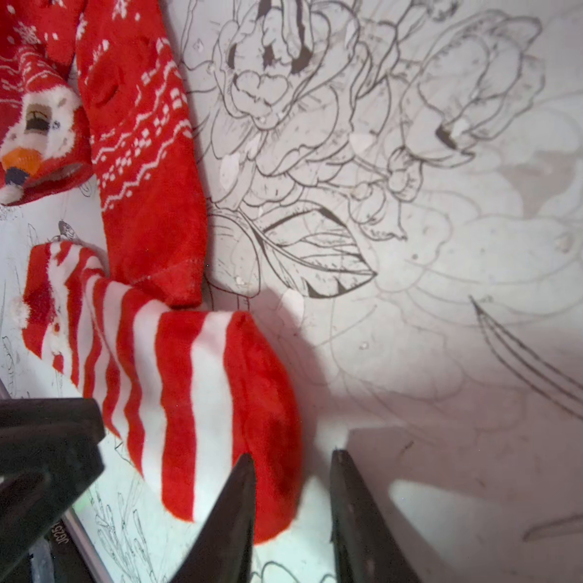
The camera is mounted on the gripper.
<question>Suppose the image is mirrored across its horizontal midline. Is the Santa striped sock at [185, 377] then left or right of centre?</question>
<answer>left</answer>
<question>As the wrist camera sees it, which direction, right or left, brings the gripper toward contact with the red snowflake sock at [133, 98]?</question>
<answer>left</answer>
